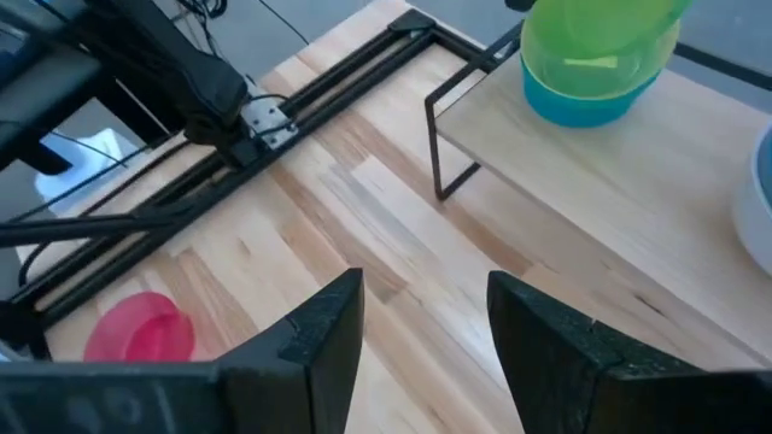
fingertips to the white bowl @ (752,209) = 277 mm
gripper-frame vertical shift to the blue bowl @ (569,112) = Up 23 mm
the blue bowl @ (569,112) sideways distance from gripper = Right 144 mm
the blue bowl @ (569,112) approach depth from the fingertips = 257 mm
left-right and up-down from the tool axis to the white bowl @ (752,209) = Right 231 mm, down 29 mm
